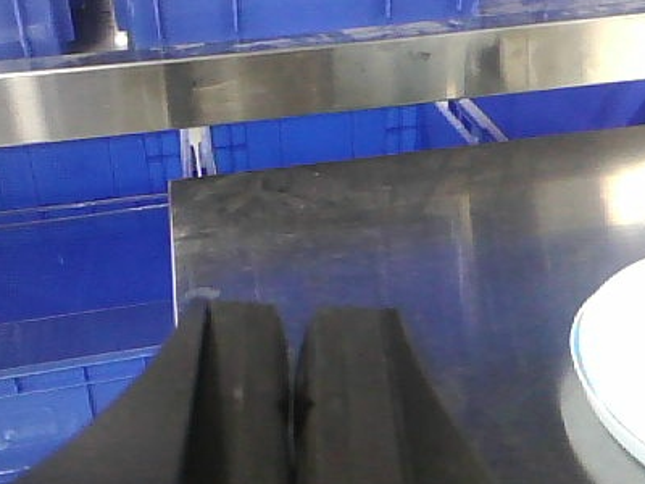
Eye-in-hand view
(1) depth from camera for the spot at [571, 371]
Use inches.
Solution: 17.7 inches
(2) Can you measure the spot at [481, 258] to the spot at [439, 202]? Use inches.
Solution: 3.2 inches
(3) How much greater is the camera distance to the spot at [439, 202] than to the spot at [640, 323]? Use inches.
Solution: 5.3 inches
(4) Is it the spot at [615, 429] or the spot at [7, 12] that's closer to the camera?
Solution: the spot at [615, 429]
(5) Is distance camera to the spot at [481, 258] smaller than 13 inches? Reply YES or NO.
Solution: NO
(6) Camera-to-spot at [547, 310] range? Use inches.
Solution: 19.6 inches
